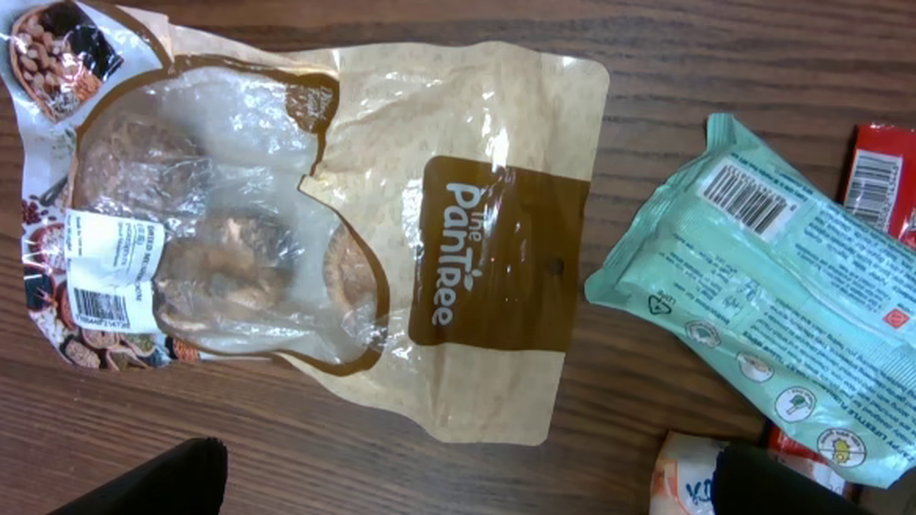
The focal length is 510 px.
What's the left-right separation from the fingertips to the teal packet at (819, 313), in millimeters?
It's 114 millimeters to the right.

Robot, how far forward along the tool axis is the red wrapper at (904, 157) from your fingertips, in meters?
It's 0.109 meters.

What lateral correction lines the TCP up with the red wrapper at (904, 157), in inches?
6.0 inches to the right or so.

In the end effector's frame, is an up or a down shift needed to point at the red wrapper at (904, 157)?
You'd move up.

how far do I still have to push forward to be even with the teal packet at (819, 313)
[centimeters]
7.6 centimeters or so.

